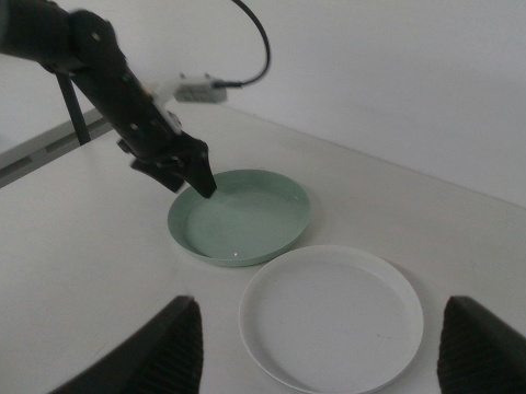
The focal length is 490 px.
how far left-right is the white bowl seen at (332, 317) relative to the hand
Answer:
1.3 inches to the right
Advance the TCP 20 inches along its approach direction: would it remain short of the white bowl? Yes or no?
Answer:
No
